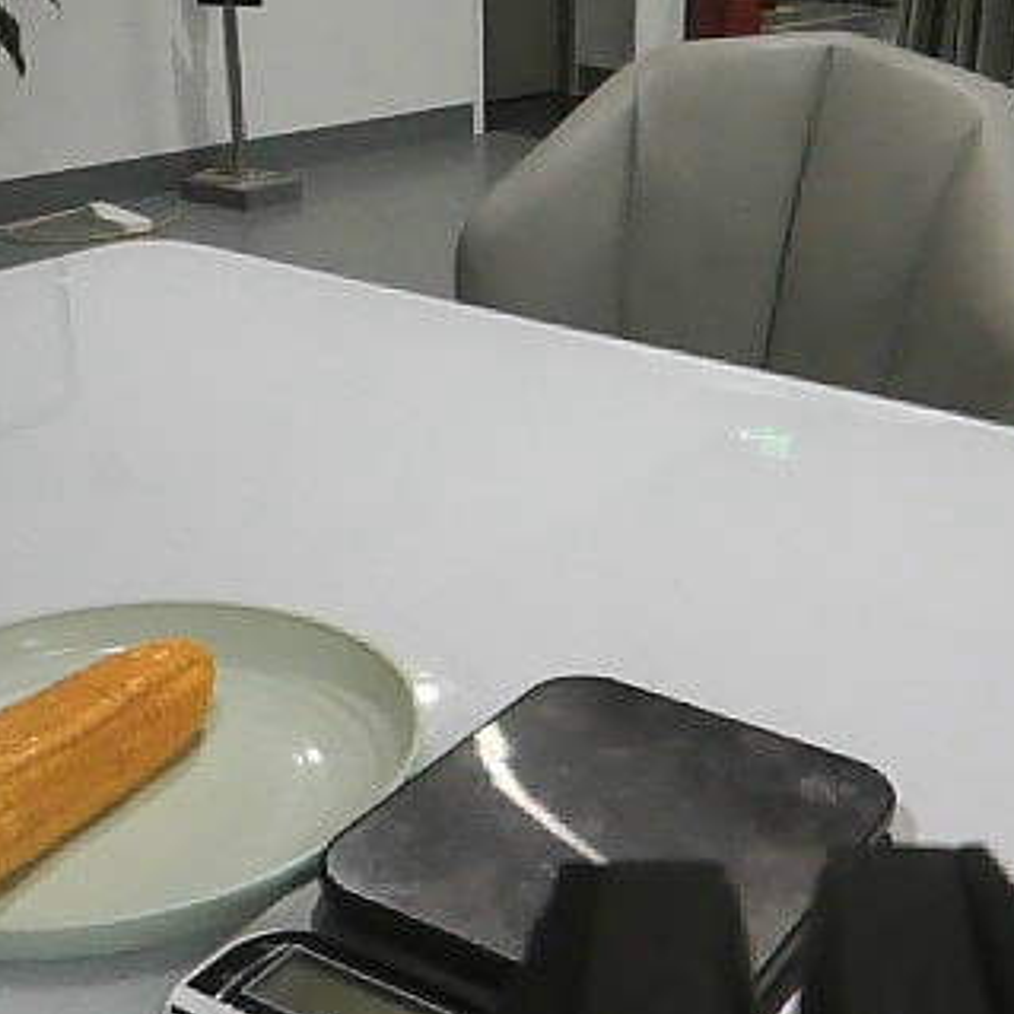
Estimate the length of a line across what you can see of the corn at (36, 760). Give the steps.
True span ~ 4.4 cm
Edges: (9, 705), (72, 830)
Apparent span = sqrt((72 - 9)**2 + (830 - 705)**2) = 140 px
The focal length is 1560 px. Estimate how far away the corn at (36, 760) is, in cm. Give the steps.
Distance from the camera = focal length * true span / apparent span = 1560 * 4.4 / 140 = 49.0 cm
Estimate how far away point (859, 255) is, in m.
1.25
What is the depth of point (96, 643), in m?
0.59
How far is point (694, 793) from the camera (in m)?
0.49
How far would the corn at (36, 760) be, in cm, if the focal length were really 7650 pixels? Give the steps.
Distance from the camera = focal length * true span / apparent span = 7650 * 4.4 / 140 = 240.4 cm
